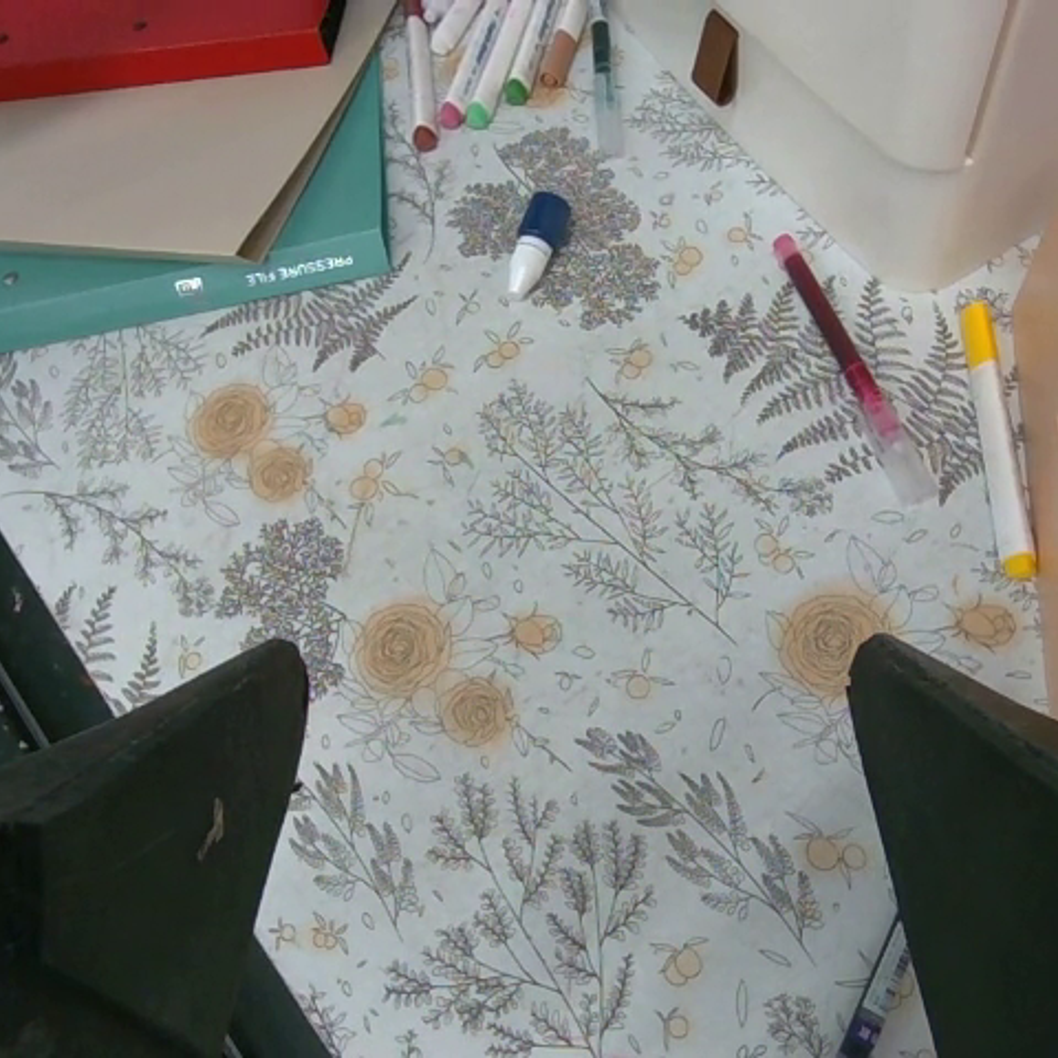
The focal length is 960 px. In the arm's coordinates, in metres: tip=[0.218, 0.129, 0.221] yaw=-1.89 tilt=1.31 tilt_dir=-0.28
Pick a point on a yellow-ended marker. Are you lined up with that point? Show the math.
Yellow-ended marker: at (979, 320)
Going straight down, the gripper lands at: (673, 840)
Gap right in the picture ≈ 0.137 m
Gap up in the picture ≈ 0.204 m
Picture right, in the arm's axes = (cos(yaw), sin(yaw)) = (cos(-1.89), sin(-1.89)) = (-0.314, -0.949)
Picture up, in the arm's axes = (-sin(yaw), cos(yaw)) = (0.949, -0.314)
Move = gap right × picture right + gap up × picture up = 0.137 × (-0.314, -0.949) + 0.204 × (0.949, -0.314) = (0.151, -0.194) m
Goal = tip + move = (0.218, 0.129) + (0.151, -0.194) = (0.369, -0.065) m
Distance to move = √(0.151² + (-0.194)²) = 0.246 m
Lined up (within 0.02 m)? 0.246 ≥ 0.02, so no
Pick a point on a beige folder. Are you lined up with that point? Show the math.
Beige folder: at (162, 170)
Going straight down, the gripper lands at: (673, 840)
Gap right in the picture ≈ -0.246 m
Gap up in the picture ≈ 0.326 m
Picture right, in the arm's axes = (cos(yaw), sin(yaw)) = (cos(-1.89), sin(-1.89)) = (-0.314, -0.949)
Picture up, in the arm's axes = (-sin(yaw), cos(yaw)) = (0.949, -0.314)
Move = gap right × picture right + gap up × picture up = -0.246 × (-0.314, -0.949) + 0.326 × (0.949, -0.314) = (0.387, 0.131) m
Goal = tip + move = (0.218, 0.129) + (0.387, 0.131) = (0.605, 0.260) m
Distance to move = √(0.387² + 0.131²) = 0.409 m
Lined up (within 0.02 m)? 0.409 ≥ 0.02, so no
